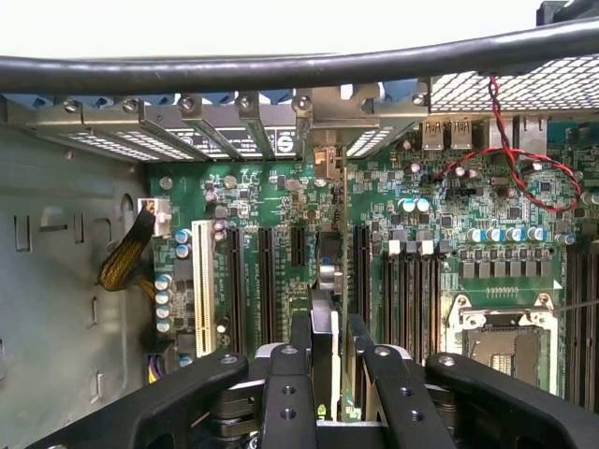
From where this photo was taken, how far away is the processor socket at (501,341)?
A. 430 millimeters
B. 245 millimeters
B
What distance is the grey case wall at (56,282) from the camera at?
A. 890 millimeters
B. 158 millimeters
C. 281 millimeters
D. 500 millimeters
B
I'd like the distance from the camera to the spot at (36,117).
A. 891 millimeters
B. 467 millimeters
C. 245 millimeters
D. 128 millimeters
D
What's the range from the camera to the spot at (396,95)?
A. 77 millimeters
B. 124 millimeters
B
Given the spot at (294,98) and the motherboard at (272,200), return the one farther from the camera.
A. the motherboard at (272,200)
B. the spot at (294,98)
A
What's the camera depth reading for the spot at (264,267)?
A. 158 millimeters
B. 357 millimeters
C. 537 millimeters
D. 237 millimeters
D
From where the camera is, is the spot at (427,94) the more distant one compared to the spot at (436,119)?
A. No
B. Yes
A
